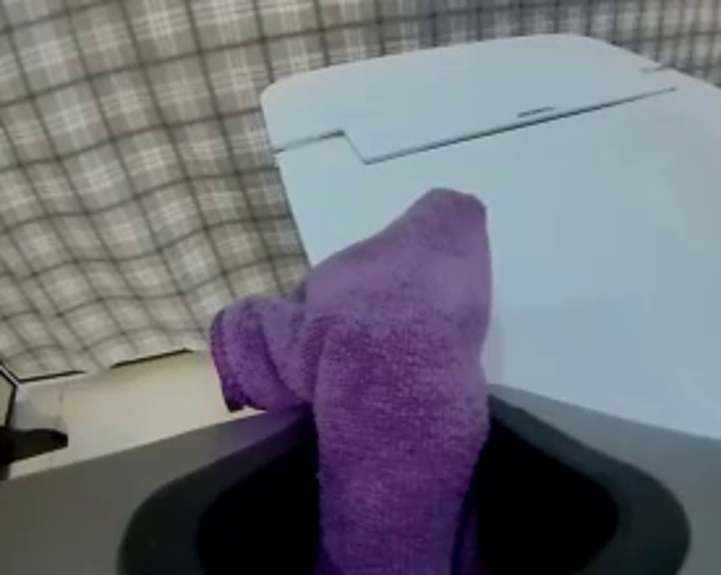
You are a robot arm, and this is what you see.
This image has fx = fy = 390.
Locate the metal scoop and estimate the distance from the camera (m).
not in frame
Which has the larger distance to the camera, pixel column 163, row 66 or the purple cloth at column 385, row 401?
pixel column 163, row 66
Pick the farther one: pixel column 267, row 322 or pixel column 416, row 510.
pixel column 267, row 322
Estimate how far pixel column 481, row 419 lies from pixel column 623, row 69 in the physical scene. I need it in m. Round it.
0.38 metres
